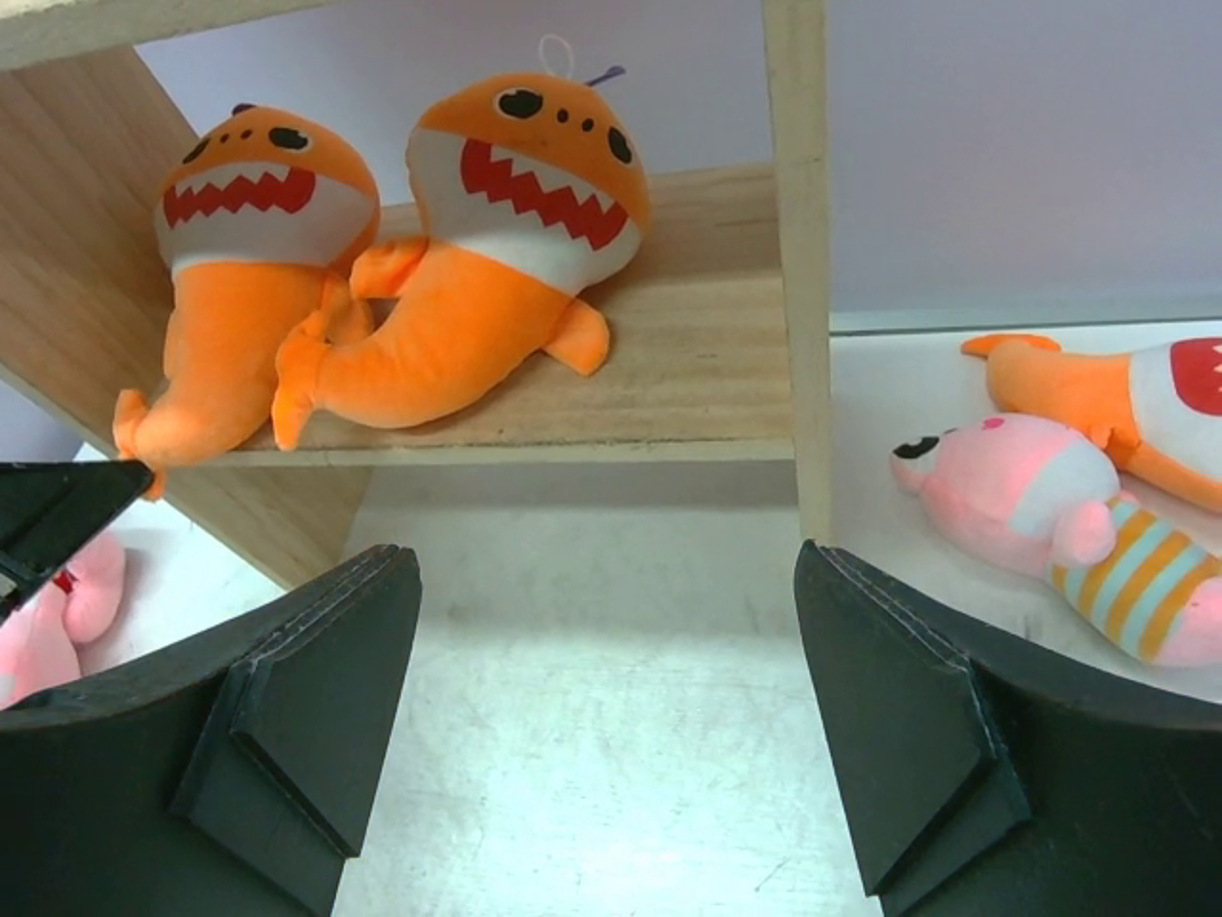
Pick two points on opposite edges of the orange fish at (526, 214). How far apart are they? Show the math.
Real size ~ 18.7 cm
Edges: (398, 427), (599, 95)
Size in the image = sqrt((599 - 398)**2 + (427 - 95)**2) = 388 px
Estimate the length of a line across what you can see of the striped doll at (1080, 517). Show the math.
Real size ~ 7.3 cm
Edges: (1043, 577), (1112, 467)
Size in the image = sqrt((1112 - 1043)**2 + (577 - 467)**2) = 130 px
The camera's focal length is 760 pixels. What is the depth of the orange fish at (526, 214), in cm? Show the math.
Depth = focal length * real size / size in the image = 760 * 18.7 / 388 = 36.6 cm
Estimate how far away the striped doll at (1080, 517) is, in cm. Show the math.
Depth = focal length * real size / size in the image = 760 * 7.3 / 130 = 42.7 cm
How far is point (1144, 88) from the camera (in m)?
0.452
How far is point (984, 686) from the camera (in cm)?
7.8
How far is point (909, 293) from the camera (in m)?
0.619
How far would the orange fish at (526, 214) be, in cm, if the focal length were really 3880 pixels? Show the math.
Depth = focal length * real size / size in the image = 3880 * 18.7 / 388 = 187.0 cm
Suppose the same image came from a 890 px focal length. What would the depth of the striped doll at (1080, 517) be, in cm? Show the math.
Depth = focal length * real size / size in the image = 890 * 7.3 / 130 = 50.0 cm
